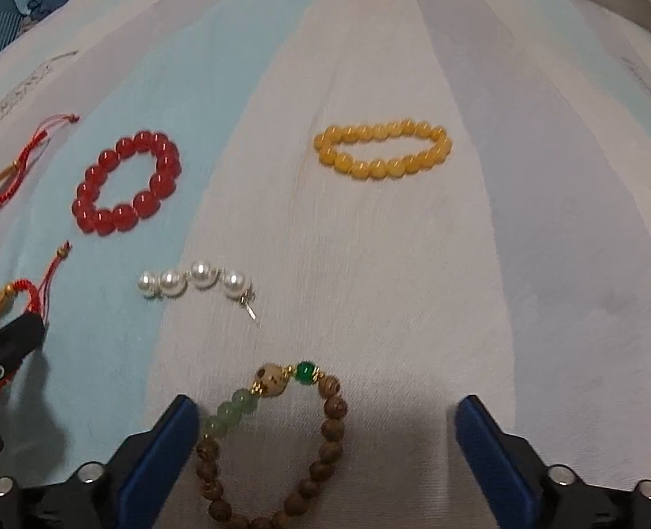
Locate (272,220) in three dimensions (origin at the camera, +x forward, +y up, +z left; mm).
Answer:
(165, 21, 25)

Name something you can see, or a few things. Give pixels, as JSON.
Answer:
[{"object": "wooden bead bracelet", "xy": [272, 461]}]

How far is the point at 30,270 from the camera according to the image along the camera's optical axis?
0.150 metres

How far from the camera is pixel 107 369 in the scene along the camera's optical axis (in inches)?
4.93

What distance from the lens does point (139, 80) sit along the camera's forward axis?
25.8 centimetres

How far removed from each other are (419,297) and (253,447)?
3.53 inches

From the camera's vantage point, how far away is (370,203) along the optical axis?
0.565ft

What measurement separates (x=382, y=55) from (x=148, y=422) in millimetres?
322

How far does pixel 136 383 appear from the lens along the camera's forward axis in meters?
0.123

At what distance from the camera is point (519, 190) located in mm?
184

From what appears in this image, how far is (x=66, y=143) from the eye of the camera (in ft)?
0.693

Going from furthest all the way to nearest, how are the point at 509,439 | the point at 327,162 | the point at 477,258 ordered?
1. the point at 327,162
2. the point at 477,258
3. the point at 509,439

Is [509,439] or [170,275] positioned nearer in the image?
[509,439]

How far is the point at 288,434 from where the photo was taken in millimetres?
115

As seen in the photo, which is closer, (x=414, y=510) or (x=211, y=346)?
(x=414, y=510)

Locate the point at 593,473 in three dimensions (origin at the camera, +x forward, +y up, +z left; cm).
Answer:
(10.3, -8.9, -12.1)

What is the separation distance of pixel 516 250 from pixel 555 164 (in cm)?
10.2

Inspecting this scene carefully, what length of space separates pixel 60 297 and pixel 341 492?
0.523 ft
